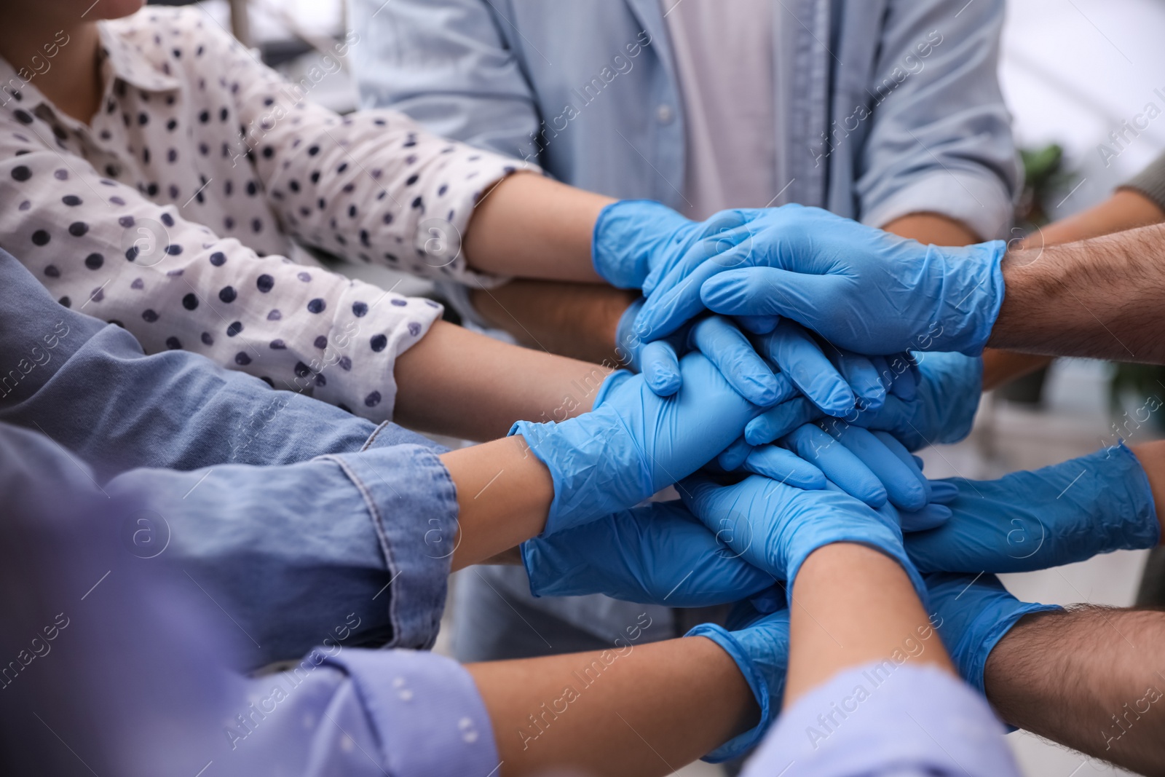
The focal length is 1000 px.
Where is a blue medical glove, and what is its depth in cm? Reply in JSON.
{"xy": [838, 282], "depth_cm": 63.6}
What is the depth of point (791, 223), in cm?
66.9
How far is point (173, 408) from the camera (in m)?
0.584
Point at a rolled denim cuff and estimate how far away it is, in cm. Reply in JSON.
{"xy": [409, 534], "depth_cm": 52.6}
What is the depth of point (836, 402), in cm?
62.4
